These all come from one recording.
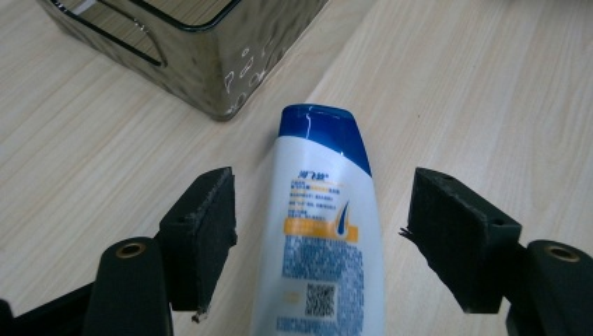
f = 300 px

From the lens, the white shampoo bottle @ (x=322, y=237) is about 138 mm away.
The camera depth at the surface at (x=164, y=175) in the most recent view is 180 mm.
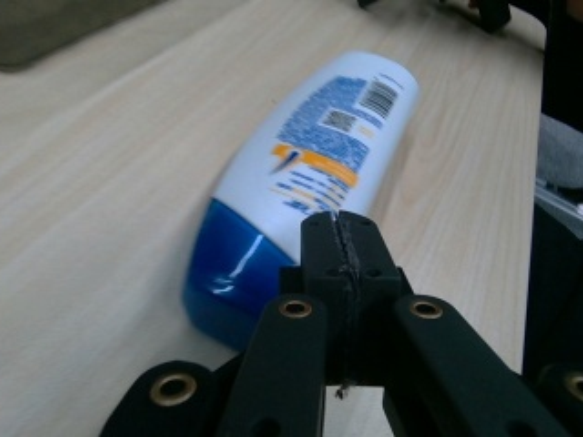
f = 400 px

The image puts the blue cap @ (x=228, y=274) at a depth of 124 mm.
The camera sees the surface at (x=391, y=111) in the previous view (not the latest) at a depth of 207 mm.
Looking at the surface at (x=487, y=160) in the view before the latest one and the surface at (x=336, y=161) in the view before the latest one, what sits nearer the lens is the surface at (x=336, y=161) in the view before the latest one.
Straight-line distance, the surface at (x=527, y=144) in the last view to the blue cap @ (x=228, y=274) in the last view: 238 mm.
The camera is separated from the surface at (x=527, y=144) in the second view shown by 264 mm.
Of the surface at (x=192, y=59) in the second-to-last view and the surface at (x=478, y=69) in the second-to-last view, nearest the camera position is the surface at (x=192, y=59) in the second-to-last view.
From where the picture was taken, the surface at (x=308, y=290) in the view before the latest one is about 129 mm away.
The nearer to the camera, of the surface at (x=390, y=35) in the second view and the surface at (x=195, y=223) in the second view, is the surface at (x=195, y=223) in the second view.
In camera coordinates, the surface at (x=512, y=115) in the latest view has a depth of 282 mm.
